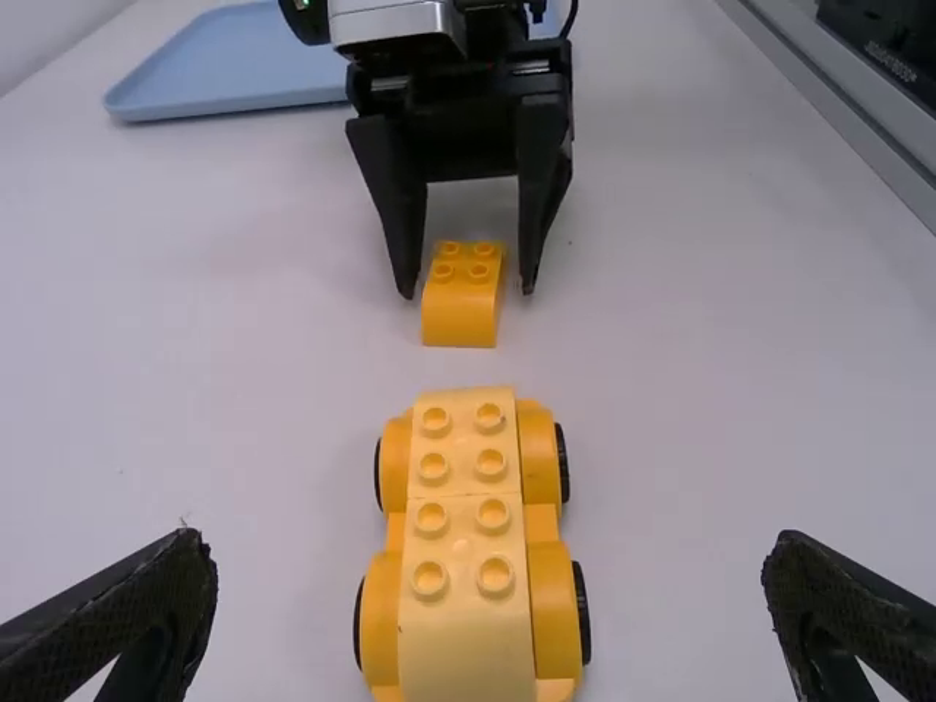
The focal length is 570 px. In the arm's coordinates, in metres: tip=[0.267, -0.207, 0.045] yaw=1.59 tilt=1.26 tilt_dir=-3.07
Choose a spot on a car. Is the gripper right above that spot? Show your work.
Car: at (464, 544)
Where the gripper would land: (514, 658)
Gap right in the image ≈ -0.011 m
Gap up in the image ≈ 0.026 m
Image right, in the arm's axes = (cos(yaw), sin(yaw)) = (cos(1.59), sin(1.59)) = (-0.019, 1.000)
Image up, in the arm's axes = (-sin(yaw), cos(yaw)) = (-1.000, -0.019)
Move = gap right × image right + gap up × image up = -0.011 × (-0.019, 1.000) + 0.026 × (-1.000, -0.019) = (-0.026, -0.011) m
Goal = tip + move = (0.267, -0.207) + (-0.026, -0.011) = (0.241, -0.218) m
Length of the move = √((-0.026)² + (-0.011)²) = 0.028 m
Lined up (within 0.02 m)? 0.028 ≥ 0.02, so no
